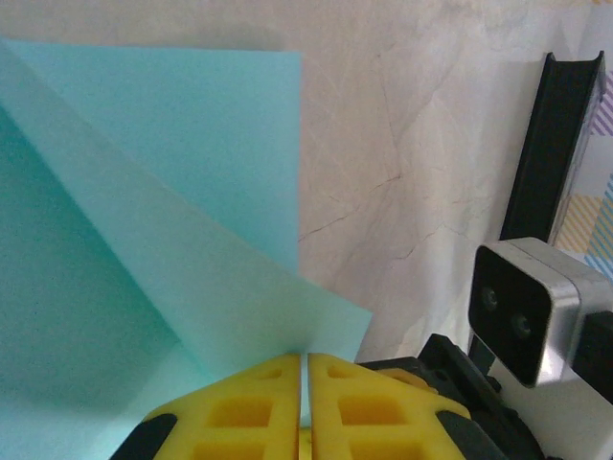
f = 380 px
What distance separates the spot at pixel (473, 28) from the camera?
(a) 205 mm
(b) 100 mm
(c) 417 mm
a

Verify: the spot at pixel (448, 53) has smaller depth from the camera than the spot at pixel (476, 306).
(a) Yes
(b) No
b

Could you estimate how far the spot at pixel (436, 388) is from the camera?
(a) 104 mm
(b) 152 mm
(c) 71 mm
b

What's the camera's distance to the spot at pixel (140, 34)?
(a) 74 mm
(b) 48 mm
a

Is the spot at pixel (398, 362) farther from the camera than the spot at pixel (162, 101), or is it the other way around?
(a) the spot at pixel (162, 101)
(b) the spot at pixel (398, 362)
b

